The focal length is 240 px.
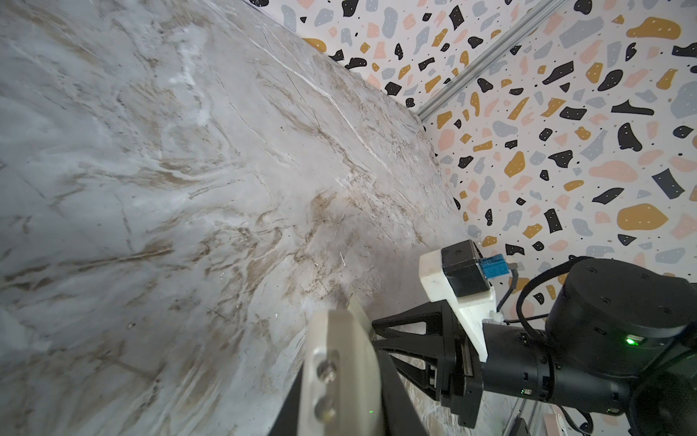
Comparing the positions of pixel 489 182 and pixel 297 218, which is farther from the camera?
pixel 489 182

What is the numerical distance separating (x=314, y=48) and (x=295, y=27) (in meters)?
0.055

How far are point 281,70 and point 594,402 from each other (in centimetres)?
49.6

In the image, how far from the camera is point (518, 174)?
643 mm

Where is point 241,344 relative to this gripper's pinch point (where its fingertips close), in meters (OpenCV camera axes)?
(-0.083, 0.037, 0.105)

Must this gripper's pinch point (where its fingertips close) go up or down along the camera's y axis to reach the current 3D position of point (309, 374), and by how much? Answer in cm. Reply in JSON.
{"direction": "up", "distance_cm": 1.7}

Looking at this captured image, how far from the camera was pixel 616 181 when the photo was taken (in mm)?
527

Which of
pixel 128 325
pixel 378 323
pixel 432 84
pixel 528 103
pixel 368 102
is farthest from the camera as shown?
pixel 432 84

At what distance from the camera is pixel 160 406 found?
6.12 inches

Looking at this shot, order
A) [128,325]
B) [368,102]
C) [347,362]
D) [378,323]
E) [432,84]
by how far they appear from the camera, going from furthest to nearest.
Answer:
1. [432,84]
2. [368,102]
3. [378,323]
4. [128,325]
5. [347,362]

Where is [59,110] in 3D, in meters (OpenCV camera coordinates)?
(-0.206, -0.081, 0.177)

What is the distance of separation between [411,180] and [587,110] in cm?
43.1

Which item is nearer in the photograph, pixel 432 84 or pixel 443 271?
pixel 443 271

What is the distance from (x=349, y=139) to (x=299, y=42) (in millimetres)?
192

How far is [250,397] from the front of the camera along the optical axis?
19.0cm

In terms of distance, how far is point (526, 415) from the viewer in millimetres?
454

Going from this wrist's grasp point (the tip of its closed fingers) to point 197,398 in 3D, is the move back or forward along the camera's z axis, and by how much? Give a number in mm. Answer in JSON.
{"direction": "forward", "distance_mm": 74}

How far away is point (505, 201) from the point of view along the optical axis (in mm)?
662

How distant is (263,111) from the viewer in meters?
0.315

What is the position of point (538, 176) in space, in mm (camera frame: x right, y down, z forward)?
(489, -125, 615)

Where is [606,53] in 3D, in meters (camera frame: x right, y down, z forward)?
(0.568, -0.356, 0.531)

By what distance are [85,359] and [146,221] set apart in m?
0.088

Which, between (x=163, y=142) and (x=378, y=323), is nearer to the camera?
(x=163, y=142)

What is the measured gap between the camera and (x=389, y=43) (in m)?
0.561

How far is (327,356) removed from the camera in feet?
0.212

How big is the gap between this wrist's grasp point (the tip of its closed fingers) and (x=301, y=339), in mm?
154

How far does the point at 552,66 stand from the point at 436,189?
38.5 cm
